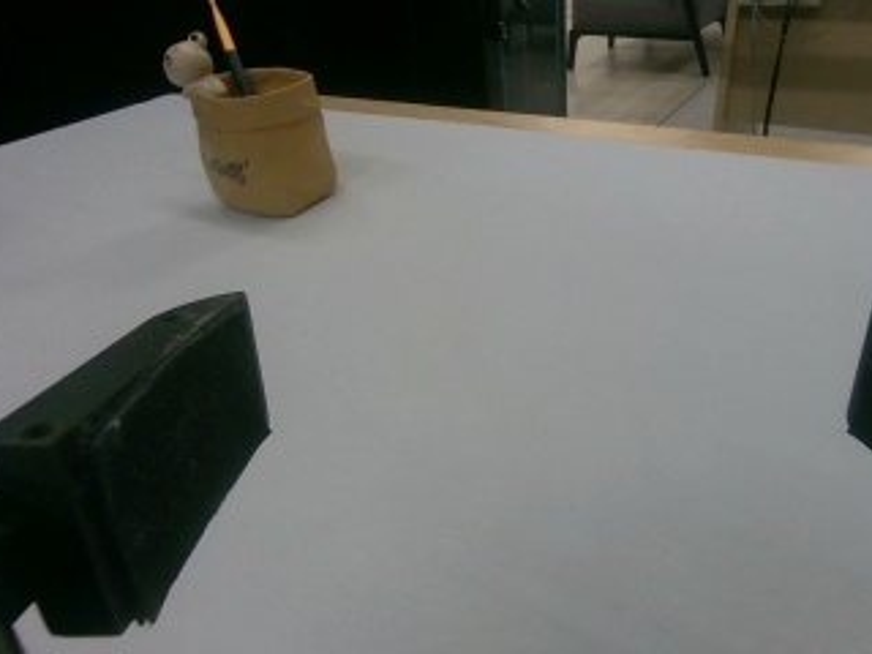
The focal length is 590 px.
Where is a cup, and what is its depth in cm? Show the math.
Pixel: (268, 159)
Edge pixels: (251, 95), (281, 217)
Apparent span = sqrt((281 - 251)^2 + (217 - 95)^2) = 126 px
Real span ≈ 7.4 cm
Depth = focal length * real span / apparent span = 590 * 7.4 / 126 = 34.7 cm
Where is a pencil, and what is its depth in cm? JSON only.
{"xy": [232, 53], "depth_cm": 38.2}
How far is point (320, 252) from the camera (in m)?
0.343
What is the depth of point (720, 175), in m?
0.389
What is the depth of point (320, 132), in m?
0.382
